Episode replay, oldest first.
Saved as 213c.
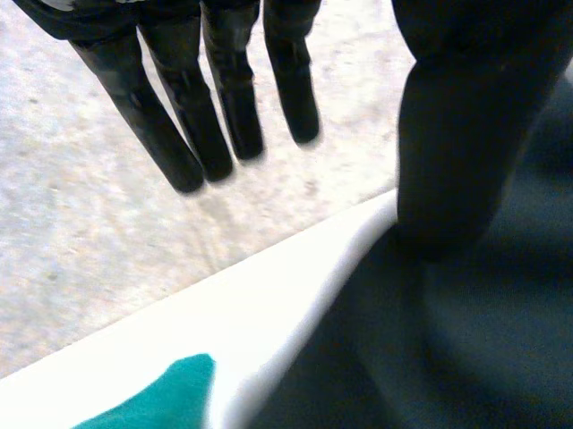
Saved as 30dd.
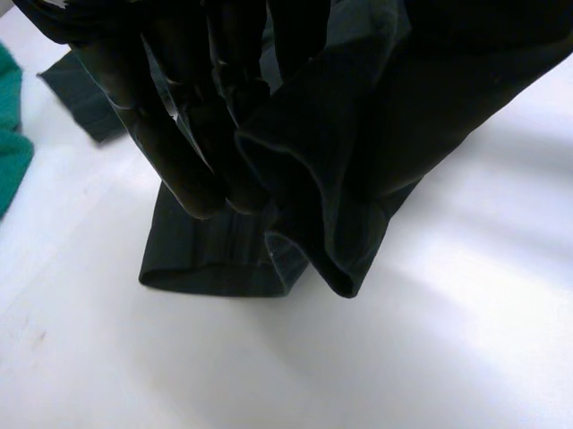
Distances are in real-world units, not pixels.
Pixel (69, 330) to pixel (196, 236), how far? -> Close to 11.3 cm.
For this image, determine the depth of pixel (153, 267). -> It's roughly 24.6 cm from the lens.
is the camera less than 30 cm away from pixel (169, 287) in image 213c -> No.
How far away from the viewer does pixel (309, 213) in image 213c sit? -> Its depth is about 65.0 cm.
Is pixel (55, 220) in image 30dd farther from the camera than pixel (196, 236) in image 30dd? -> Yes.
